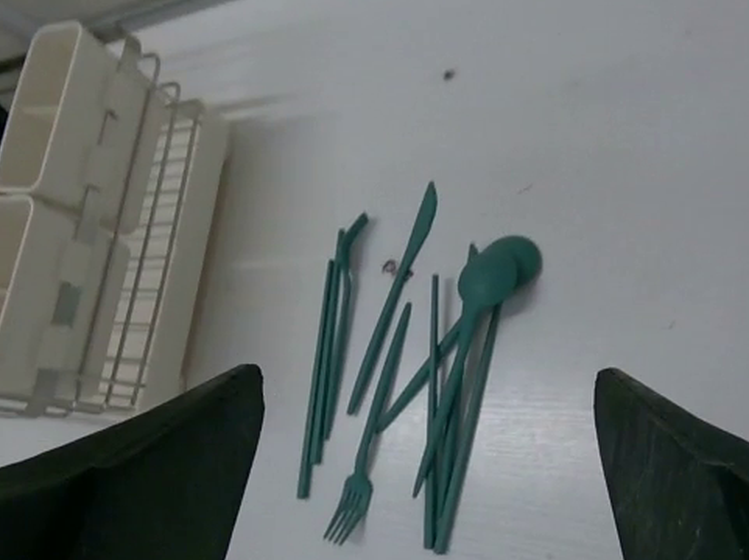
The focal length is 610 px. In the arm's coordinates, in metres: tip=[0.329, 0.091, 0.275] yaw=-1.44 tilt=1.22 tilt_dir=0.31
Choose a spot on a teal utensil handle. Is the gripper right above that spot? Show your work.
Teal utensil handle: at (427, 212)
Spot straight below the gripper: (629, 449)
Gap right in the picture ≈ -0.136 m
Gap up in the picture ≈ 0.182 m
Picture right, in the arm's axes = (cos(yaw), sin(yaw)) = (cos(-1.44), sin(-1.44)) = (0.130, -0.991)
Picture up, in the arm's axes = (-sin(yaw), cos(yaw)) = (0.991, 0.130)
Move = gap right * picture right + gap up * picture up = -0.136 * (0.130, -0.991) + 0.182 * (0.991, 0.130) = (0.163, 0.158) m
Target = tip + move = (0.329, 0.091) + (0.163, 0.158) = (0.492, 0.249) m
Distance to move = sqrt(0.163^2 + 0.158^2) = 0.227 m
Lined up (within 0.02 m)? 0.227 >= 0.02, so no
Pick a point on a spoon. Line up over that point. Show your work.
Spoon: at (489, 279)
Spot straight below the gripper: (629, 449)
Gap right in the picture ≈ -0.075 m
Gap up in the picture ≈ 0.111 m
Picture right, in the arm's axes = (cos(yaw), sin(yaw)) = (cos(-1.44), sin(-1.44)) = (0.130, -0.991)
Picture up, in the arm's axes = (-sin(yaw), cos(yaw)) = (0.991, 0.130)
Move = gap right * picture right + gap up * picture up = -0.075 * (0.130, -0.991) + 0.111 * (0.991, 0.130) = (0.100, 0.089) m
Target = tip + move = (0.329, 0.091) + (0.100, 0.089) = (0.429, 0.180) m
Distance to move = sqrt(0.100^2 + 0.089^2) = 0.134 m
Lined up already (within 0.02 m)? 0.134 >= 0.02, so no
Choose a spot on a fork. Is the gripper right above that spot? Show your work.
Fork: at (358, 489)
Spot straight below the gripper: (629, 449)
Gap right in the picture ≈ -0.192 m
Gap up in the picture ≈ -0.022 m
Picture right, in the arm's axes = (cos(yaw), sin(yaw)) = (cos(-1.44), sin(-1.44)) = (0.130, -0.991)
Picture up, in the arm's axes = (-sin(yaw), cos(yaw)) = (0.991, 0.130)
Move = gap right * picture right + gap up * picture up = -0.192 * (0.130, -0.991) + (-0.022) * (0.991, 0.130) = (-0.047, 0.187) m
Target = tip + move = (0.329, 0.091) + (-0.047, 0.187) = (0.282, 0.278) m
Distance to move = sqrt((-0.047)^2 + 0.187^2) = 0.193 m
Lined up (within 0.02 m)? 0.193 >= 0.02, so no
